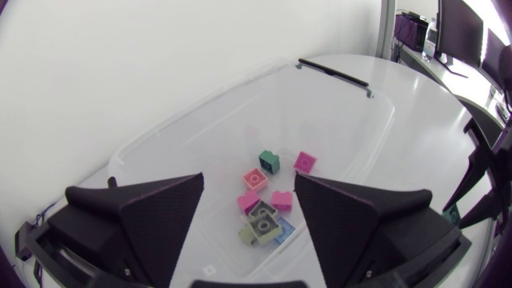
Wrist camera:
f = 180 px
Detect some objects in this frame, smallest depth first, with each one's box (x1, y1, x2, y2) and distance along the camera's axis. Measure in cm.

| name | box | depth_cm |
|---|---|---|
| olive green toy brick | [248, 214, 282, 244] | 23.2 |
| olive green toy brick | [238, 225, 258, 246] | 23.5 |
| blue toy brick | [274, 217, 295, 245] | 24.0 |
| pink toy brick | [271, 191, 293, 211] | 25.0 |
| pink toy brick | [237, 190, 260, 215] | 25.5 |
| olive green toy brick | [249, 201, 278, 218] | 25.5 |
| pink toy brick | [243, 168, 268, 192] | 29.7 |
| pink toy brick | [294, 151, 317, 174] | 29.9 |
| dark green toy brick | [259, 150, 280, 174] | 30.1 |
| clear plastic bin | [109, 65, 394, 286] | 31.9 |

